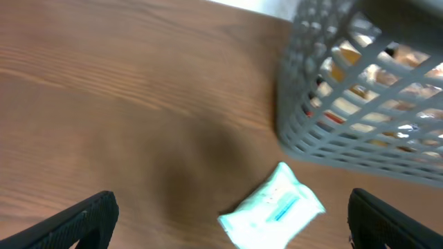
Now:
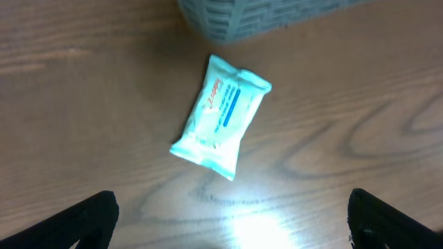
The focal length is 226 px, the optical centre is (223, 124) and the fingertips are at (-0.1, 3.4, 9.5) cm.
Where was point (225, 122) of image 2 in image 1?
[279, 217]
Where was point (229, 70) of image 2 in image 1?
[293, 179]
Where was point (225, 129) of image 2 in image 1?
[277, 223]
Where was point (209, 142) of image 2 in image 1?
[258, 228]
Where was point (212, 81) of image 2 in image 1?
[277, 179]
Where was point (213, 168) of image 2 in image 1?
out of view
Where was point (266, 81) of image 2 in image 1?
[321, 204]
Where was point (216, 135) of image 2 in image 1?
[266, 224]
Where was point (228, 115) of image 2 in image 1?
[282, 213]
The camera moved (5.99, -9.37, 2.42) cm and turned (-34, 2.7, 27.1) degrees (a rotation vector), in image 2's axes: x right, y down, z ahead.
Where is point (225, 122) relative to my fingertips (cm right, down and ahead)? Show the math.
In image 1: (279, 217)
Lens distortion: small
Without the rotation = (279, 217) rotated by (34, -2.7, -27.1) degrees = (270, 50)
Parallax in y = 50 − 122 = -72 px
Pixels from centre = 50 − 124 = -74 px
Depth = (focal length × move down − pixels from centre × move ahead) ÷ parallax = (226 × (-9.37) − (-74) × 2.42) ÷ (-72) = (-2117.62 − (-179.08)) ÷ (-72) = -1938.54 ÷ (-72) = 26.9 cm
Right of the camera = (x − centre x) × depth ÷ focal length = (225 − 223) × 26.9 ÷ 226 = 0.2 cm
Down from the camera = (y − centre y) × depth ÷ focal length = (122 − 124) × 26.9 ÷ 226 = -0.2 cm
Offset = (right, down, depth) − fingertips = (0.2, -0.2, 26.9) − (-0.1, 3.4, 9.5) = (0.3, -3.6, 17.4) cm
Would the fingertips close on that exact spot? no
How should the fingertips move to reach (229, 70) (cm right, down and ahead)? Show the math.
In image 1: (293, 179)
Lens distortion: small
Without the rotation = (293, 179) rotated by (34, -2.7, -27.1) degrees = (272, 6)
Parallax in y = 6 − 70 = -64 px
Pixels from centre = 6 − 124 = -118 px
Depth = (focal length × move down − pixels from centre × move ahead) ÷ parallax = (226 × (-9.37) − (-118) × 2.42) ÷ (-64) = (-2117.62 − (-285.56)) ÷ (-64) = -1832.06 ÷ (-64) = 28.6 cm
Right of the camera = (x − centre x) × depth ÷ focal length = (229 − 223) × 28.6 ÷ 226 = 0.8 cm
Down from the camera = (y − centre y) × depth ÷ focal length = (70 − 124) × 28.6 ÷ 226 = -6.8 cm
Offset = (right, down, depth) − fingertips = (0.8, -6.8, 28.6) − (-0.1, 3.4, 9.5) = (0.9, -10.2, 19.1) cm
Would the fingertips close on that exact spot? no
